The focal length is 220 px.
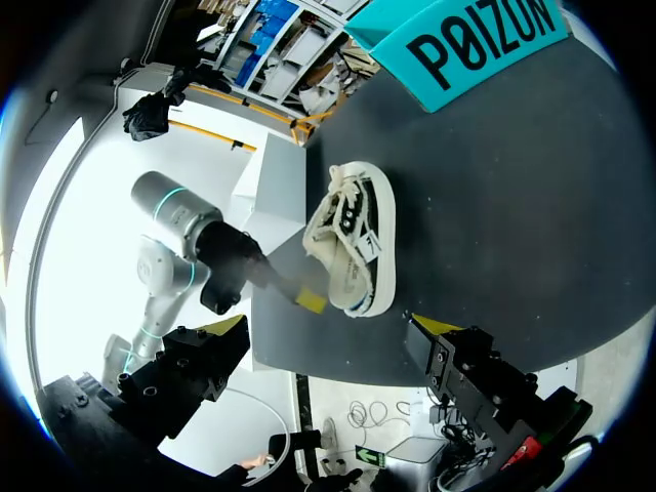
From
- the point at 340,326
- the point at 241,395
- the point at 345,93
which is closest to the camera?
the point at 340,326

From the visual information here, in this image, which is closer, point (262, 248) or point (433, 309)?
point (433, 309)

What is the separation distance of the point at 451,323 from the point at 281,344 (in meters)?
0.451

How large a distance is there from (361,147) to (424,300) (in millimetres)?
335

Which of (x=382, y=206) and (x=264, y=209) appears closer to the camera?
(x=382, y=206)

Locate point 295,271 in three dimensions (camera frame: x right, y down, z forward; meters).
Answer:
(-0.085, 0.069, 0.538)

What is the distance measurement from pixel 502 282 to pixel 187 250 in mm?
398

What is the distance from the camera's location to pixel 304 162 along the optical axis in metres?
0.631

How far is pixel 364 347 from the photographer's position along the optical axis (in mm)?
313

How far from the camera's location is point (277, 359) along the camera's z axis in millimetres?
534

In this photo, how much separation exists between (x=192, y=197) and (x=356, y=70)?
1614 millimetres

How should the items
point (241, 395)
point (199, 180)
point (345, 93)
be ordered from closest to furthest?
1. point (241, 395)
2. point (199, 180)
3. point (345, 93)

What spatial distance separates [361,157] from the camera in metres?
0.424

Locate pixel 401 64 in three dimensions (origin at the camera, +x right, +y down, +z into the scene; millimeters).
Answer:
(100, -251, 212)

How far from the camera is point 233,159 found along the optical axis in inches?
68.68

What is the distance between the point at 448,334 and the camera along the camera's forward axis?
69mm

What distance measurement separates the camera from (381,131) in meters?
0.387

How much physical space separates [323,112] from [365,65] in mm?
1066

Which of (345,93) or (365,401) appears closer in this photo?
(365,401)

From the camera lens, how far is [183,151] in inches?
58.30

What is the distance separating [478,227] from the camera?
21.4 centimetres

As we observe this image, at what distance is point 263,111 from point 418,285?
2.179 meters

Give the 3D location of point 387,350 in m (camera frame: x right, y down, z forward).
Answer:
(0.084, 0.154, 0.278)
